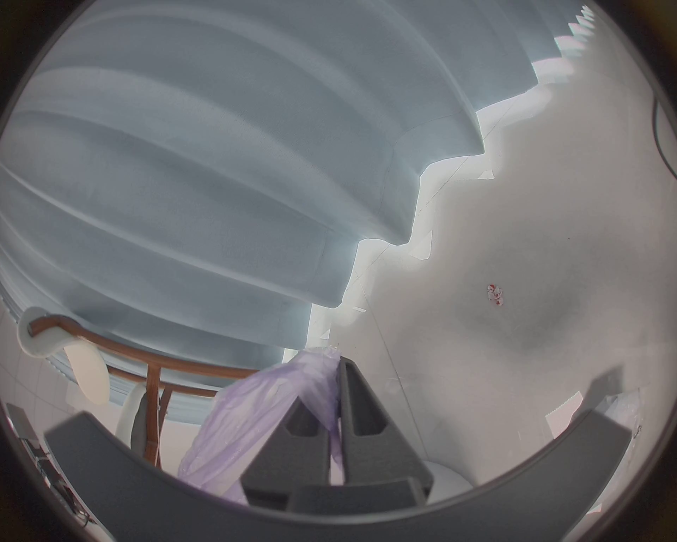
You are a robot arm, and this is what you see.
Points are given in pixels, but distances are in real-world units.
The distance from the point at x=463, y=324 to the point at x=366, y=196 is 9.2 inches.
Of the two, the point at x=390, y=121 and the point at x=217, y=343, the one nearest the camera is the point at x=390, y=121.
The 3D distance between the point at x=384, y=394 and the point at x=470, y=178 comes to 16.4 inches.
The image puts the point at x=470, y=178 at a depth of 10.7 inches.
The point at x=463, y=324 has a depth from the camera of 8.6 inches.
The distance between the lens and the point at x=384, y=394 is 10.7 inches.
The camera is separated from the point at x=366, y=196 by 10.5 inches.
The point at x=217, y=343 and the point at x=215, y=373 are 6.4 inches apart.
